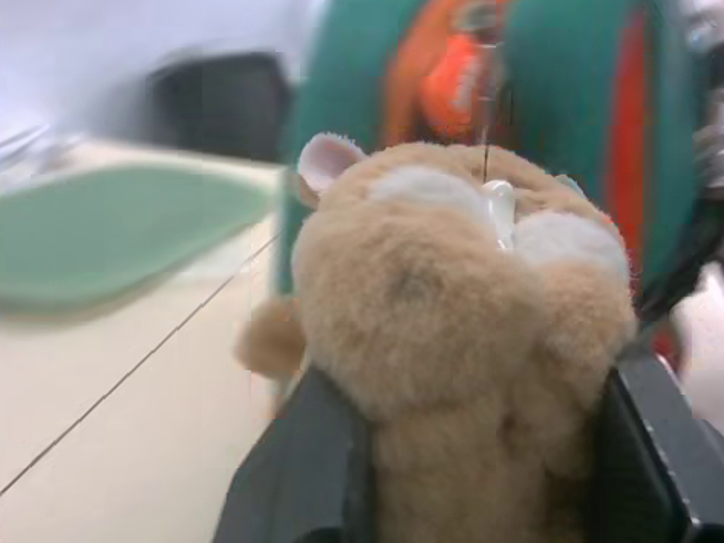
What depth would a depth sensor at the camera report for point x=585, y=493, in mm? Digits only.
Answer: 73
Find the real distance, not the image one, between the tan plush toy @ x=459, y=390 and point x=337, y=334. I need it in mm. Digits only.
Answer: 15
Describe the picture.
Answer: A tan plush animal is held between dark gripper jaws above a cream surface, with a flat green object and a blurry teal, orange and red object behind it.
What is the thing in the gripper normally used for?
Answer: Playing or cuddling
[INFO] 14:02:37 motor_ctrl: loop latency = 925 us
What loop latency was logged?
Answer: 925 us
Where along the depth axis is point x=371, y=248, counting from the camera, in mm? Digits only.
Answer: 69
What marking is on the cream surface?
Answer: A thin dark line runs diagonally across it.
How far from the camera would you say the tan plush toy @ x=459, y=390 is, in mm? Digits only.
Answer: 67
